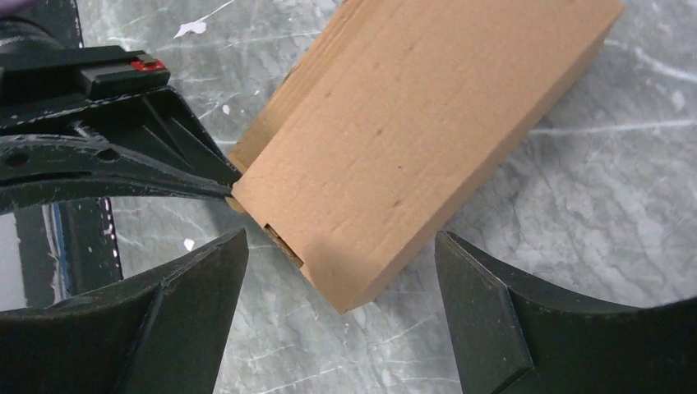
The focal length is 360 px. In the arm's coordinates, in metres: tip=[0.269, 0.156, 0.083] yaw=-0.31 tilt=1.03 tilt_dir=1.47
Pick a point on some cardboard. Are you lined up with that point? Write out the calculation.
Cardboard: pixel (424, 82)
Where the gripper would land if it went straight down: (358, 240)
Gap right in the picture ≈ 0.033 m
Gap up in the picture ≈ 0.075 m
Picture right, in the arm's axes = (cos(yaw), sin(yaw)) = (cos(-0.31), sin(-0.31)) = (0.952, -0.305)
Picture up, in the arm's axes = (-sin(yaw), cos(yaw)) = (0.305, 0.952)
Move = gap right × picture right + gap up × picture up = 0.033 × (0.952, -0.305) + 0.075 × (0.305, 0.952) = (0.054, 0.061) m
Goal = tip + move = (0.269, 0.156) + (0.054, 0.061) = (0.323, 0.217) m
Distance to move = √(0.054² + 0.061²) = 0.081 m
Lined up (within 0.02 m)? 0.081 ≥ 0.02, so no
